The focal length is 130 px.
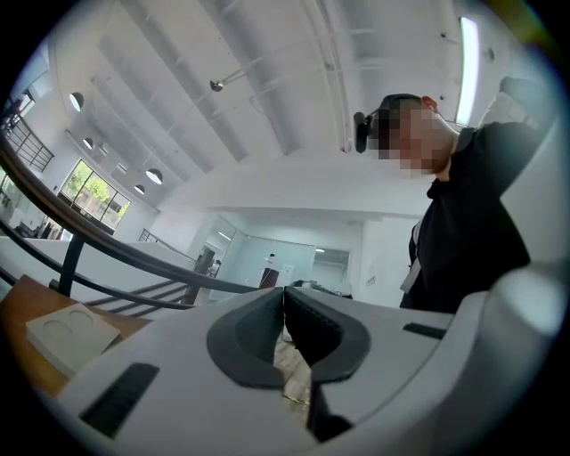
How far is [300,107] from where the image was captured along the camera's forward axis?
2031mm

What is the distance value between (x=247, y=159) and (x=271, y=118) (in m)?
1.573

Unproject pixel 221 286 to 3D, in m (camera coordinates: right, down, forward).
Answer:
(-0.511, 0.492, 0.964)

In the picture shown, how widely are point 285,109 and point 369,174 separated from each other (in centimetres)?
198.1

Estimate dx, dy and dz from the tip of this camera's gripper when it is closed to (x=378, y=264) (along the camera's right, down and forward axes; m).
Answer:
(1.323, 0.519, 1.548)

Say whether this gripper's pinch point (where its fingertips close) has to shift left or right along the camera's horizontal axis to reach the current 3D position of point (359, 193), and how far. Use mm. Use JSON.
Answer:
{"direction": "right", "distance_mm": 1089}

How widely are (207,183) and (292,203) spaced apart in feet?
10.429

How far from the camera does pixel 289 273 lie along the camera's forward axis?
390.4 cm

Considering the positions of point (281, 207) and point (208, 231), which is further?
point (208, 231)

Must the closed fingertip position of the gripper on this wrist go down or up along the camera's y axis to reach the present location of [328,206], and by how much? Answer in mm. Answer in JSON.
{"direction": "up", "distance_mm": 330}

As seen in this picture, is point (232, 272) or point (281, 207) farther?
point (232, 272)

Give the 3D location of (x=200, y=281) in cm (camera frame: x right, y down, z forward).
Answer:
(-57.6, 39.0, 79.3)

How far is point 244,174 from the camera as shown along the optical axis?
3.193 m

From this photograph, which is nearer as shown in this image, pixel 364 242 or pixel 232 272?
pixel 364 242

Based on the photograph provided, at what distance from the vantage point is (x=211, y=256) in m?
2.493

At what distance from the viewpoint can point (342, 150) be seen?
230.2cm

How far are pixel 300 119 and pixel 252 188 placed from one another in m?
1.723

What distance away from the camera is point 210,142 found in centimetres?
328.2

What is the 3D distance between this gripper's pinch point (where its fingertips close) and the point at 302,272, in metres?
3.948

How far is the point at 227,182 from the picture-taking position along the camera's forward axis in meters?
3.314

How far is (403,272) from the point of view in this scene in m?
1.205

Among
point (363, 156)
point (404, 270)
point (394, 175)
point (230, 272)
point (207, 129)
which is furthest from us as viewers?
point (230, 272)

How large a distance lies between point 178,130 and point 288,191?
407.1 cm

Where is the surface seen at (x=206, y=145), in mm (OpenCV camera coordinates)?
(-2426, -2453, 3434)

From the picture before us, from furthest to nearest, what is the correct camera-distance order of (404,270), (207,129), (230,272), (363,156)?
(230,272) → (207,129) → (363,156) → (404,270)

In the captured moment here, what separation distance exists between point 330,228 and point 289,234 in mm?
1358

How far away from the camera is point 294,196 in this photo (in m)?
2.224
